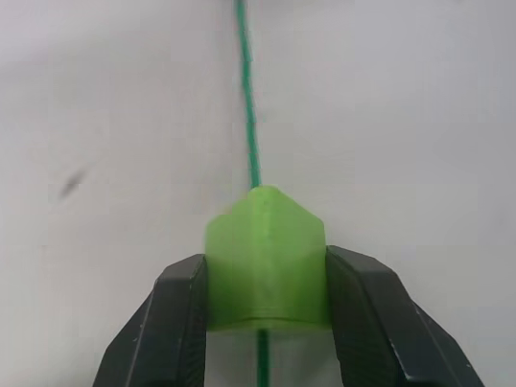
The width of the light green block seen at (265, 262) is 3 cm.
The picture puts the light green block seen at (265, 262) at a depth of 8 cm.
